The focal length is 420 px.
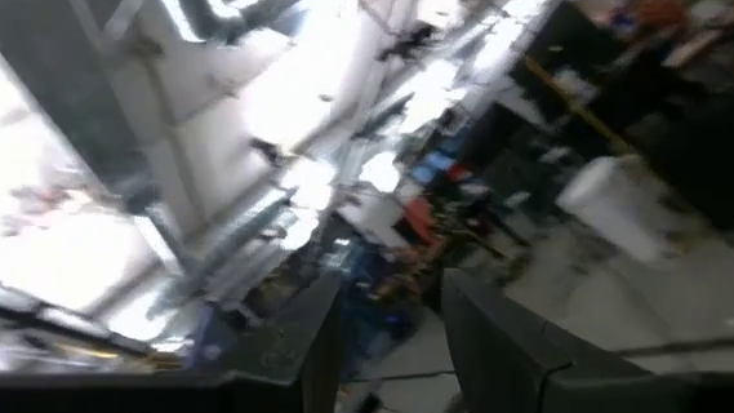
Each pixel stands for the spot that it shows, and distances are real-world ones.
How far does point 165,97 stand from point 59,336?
1.797 metres

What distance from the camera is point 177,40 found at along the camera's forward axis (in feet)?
9.041

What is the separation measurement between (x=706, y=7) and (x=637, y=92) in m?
0.537

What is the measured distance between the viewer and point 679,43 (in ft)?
8.466

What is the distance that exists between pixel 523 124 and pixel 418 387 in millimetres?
2728

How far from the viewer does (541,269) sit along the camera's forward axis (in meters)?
4.419

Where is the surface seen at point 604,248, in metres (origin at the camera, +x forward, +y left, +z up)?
(3.502, -1.973, -0.350)

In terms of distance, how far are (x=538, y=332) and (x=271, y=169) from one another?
16.333 feet

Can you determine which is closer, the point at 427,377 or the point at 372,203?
the point at 427,377

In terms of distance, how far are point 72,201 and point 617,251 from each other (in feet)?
13.576

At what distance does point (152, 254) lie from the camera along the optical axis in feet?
14.193

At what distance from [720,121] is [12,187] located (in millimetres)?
3960

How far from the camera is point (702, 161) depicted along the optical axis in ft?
6.744

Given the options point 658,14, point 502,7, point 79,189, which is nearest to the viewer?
point 658,14

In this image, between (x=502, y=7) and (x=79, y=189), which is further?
(x=502, y=7)

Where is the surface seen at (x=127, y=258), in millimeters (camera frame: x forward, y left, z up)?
(4030, 2354, -513)

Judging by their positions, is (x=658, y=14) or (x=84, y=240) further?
(x=84, y=240)

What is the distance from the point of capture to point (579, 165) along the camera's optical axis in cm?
338.1

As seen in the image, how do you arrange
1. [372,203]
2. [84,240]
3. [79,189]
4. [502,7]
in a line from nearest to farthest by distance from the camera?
[79,189] → [84,240] → [502,7] → [372,203]

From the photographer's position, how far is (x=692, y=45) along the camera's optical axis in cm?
241.4

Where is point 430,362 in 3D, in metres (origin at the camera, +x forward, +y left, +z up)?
(4.456, -0.673, -1.661)

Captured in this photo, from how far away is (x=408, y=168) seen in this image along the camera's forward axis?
5.407m

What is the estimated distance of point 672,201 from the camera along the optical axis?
9.541 ft
